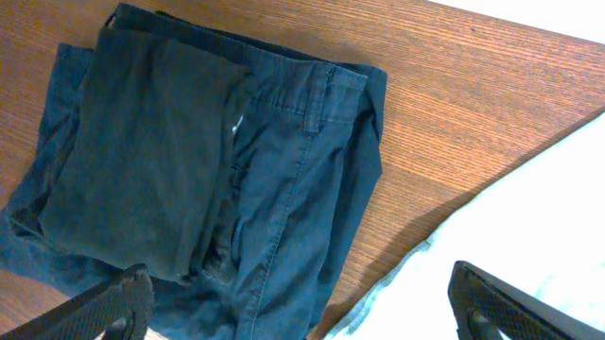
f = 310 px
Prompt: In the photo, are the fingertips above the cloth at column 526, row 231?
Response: No.

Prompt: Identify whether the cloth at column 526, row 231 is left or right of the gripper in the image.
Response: Right.

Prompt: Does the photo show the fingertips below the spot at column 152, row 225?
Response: Yes.

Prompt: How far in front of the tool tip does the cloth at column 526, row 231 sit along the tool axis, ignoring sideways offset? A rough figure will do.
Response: 5 inches.

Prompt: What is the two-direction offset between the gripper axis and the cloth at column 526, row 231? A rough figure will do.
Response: 7 inches to the right / 3 inches down.

